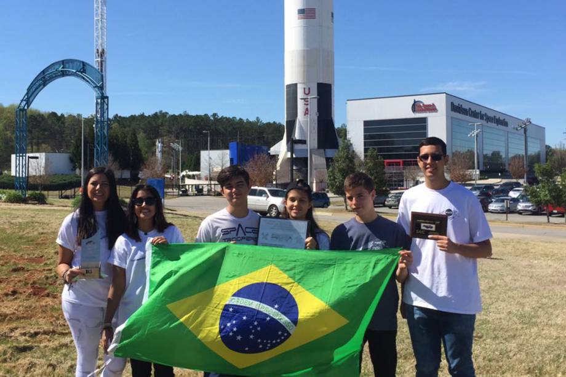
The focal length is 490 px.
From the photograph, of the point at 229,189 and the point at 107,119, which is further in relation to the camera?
the point at 107,119

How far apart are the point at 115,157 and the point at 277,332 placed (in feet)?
264

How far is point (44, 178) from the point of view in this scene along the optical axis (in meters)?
54.0

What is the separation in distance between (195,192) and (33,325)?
6171 cm

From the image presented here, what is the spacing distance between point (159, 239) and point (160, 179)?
21587mm

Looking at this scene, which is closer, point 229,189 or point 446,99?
point 229,189

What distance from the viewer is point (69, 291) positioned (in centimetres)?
389

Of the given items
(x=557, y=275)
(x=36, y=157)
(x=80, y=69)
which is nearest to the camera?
(x=557, y=275)

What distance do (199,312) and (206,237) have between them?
63 centimetres

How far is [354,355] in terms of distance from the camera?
3680mm

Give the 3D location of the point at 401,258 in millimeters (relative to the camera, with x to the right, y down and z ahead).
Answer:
(914, 541, 3785)

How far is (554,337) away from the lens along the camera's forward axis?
6.12 meters

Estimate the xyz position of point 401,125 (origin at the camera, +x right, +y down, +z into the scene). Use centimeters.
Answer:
(1901, -1007, 7875)

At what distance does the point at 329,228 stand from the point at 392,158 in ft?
199

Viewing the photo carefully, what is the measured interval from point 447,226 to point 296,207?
1215 millimetres

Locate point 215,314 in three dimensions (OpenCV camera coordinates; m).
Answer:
(-0.53, 0.98, 3.81)

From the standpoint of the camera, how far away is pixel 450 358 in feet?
12.3

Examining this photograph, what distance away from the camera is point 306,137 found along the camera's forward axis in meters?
67.5

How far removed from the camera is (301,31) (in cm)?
6519

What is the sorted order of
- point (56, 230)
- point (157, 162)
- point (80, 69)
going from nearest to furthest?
point (56, 230), point (80, 69), point (157, 162)

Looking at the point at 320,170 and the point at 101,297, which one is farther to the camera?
the point at 320,170

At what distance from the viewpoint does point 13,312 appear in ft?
23.6

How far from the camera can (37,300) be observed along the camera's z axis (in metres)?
8.00
